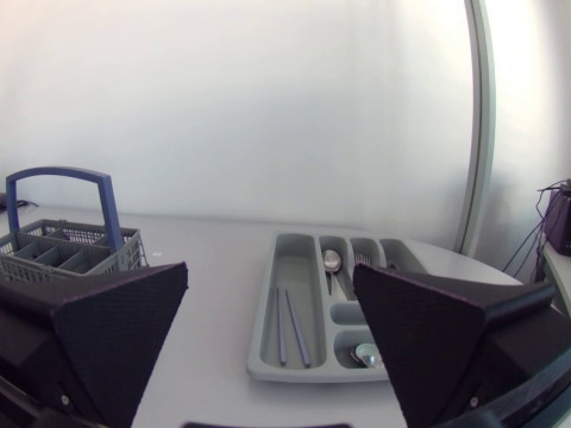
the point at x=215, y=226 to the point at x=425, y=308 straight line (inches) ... 28.1
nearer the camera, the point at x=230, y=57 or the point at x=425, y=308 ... point at x=425, y=308
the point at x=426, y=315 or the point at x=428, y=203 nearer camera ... point at x=426, y=315
